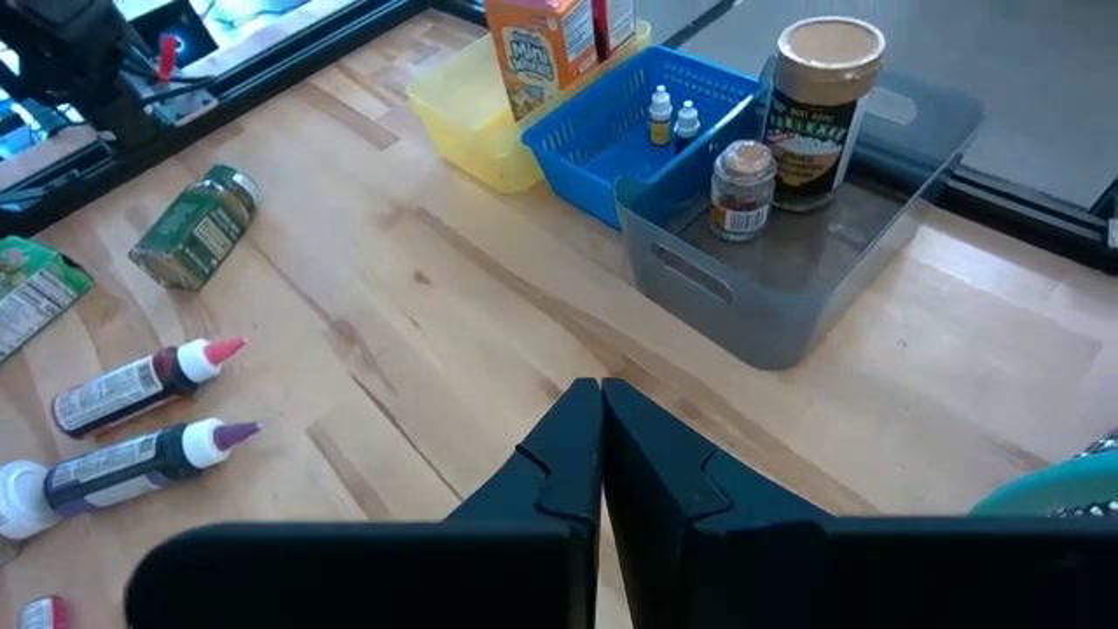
How long is the small jar at (743, 180) in actual size?
6.5 cm.
Grasp planning: width of the small jar at (743, 180)?
4.0 cm.
Work out which of the grey plastic tray and the small jar at (743, 180) is closer to the camera.
The grey plastic tray.
